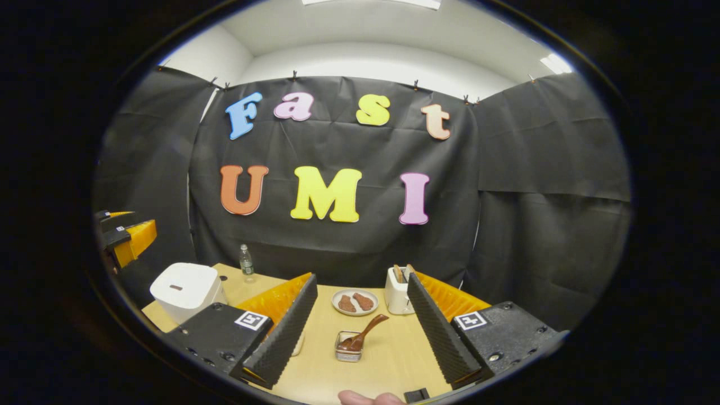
(1) the spot at x=394, y=326 or the spot at x=277, y=177 nearer to camera
Format: JSON
Solution: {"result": "spot at x=394, y=326"}
(2) Find the distance between the spot at x=386, y=211 and the camera. Use cm. Format: JSON
Solution: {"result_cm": 95.2}
(3) Order the spot at x=394, y=319 and the spot at x=259, y=236 by distance to the camera: which is closest? Format: JSON
Solution: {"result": "spot at x=394, y=319"}
(4) Let me know whether the spot at x=420, y=233 is farther from the camera than 40 cm. Format: JSON
Solution: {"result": true}
(5) For this image, determine the depth of the spot at x=237, y=110. Use cm. Format: JSON
Solution: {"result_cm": 82.5}
(6) What is the true 3D distance from the spot at x=386, y=211 to the spot at x=237, y=110 in cm? Format: JSON
Solution: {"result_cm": 123.1}
(7) what is distance between the spot at x=394, y=319 and the spot at x=277, y=177
Use cm. Format: JSON
Solution: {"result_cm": 94.2}
